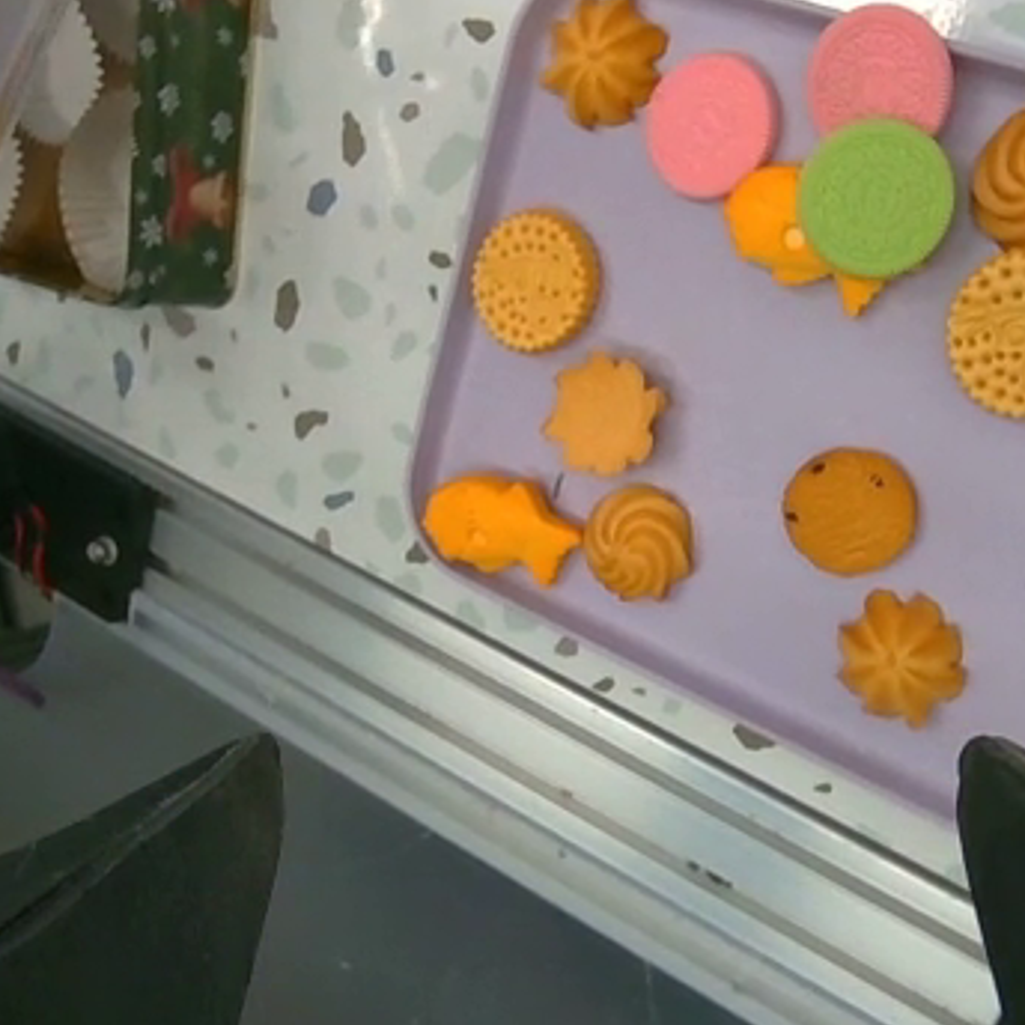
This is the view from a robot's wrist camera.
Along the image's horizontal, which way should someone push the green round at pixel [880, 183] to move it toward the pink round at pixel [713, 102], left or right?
left
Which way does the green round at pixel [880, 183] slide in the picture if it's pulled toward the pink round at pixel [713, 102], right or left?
left
